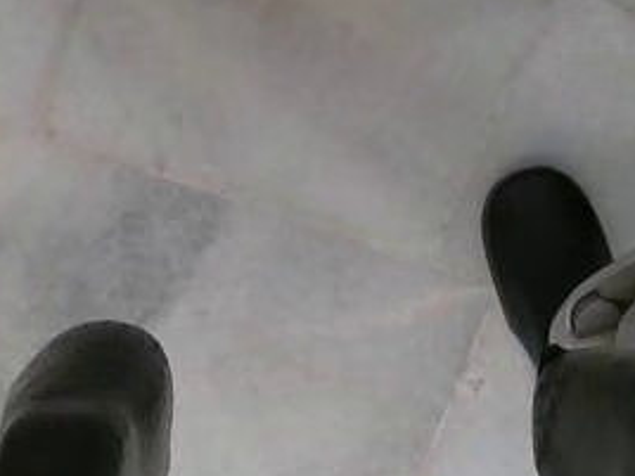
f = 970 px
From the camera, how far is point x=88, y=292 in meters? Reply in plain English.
Looks like 0.675 meters.
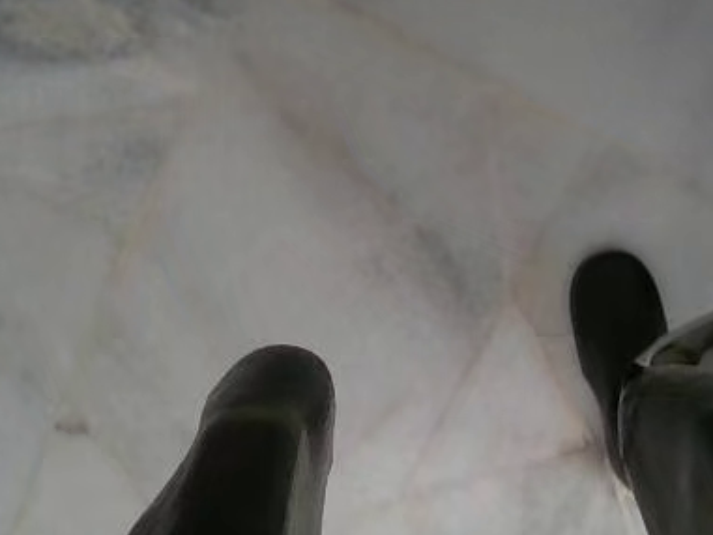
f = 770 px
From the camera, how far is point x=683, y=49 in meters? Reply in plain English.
Looks like 0.584 meters.
